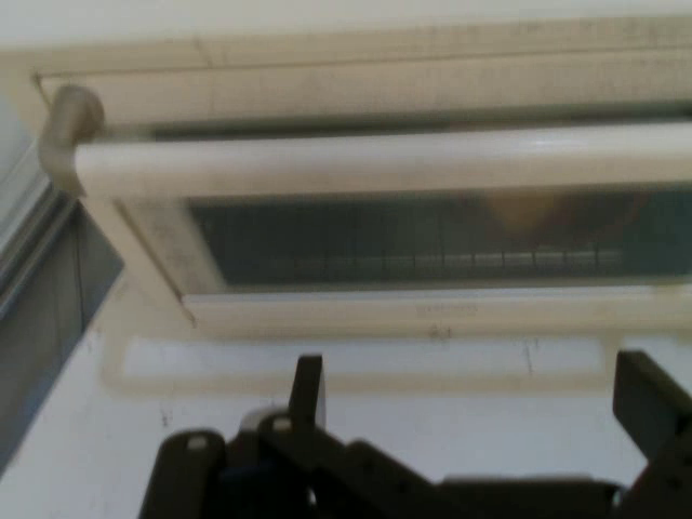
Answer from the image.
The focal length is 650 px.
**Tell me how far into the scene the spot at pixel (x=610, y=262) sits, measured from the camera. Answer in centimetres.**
44.3 cm

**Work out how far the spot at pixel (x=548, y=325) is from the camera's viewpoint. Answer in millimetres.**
507 mm

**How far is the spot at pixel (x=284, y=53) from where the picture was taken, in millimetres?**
278 mm

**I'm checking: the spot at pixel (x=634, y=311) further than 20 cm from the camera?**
yes

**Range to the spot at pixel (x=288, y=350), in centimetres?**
53.3 cm

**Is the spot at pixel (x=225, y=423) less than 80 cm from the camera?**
yes

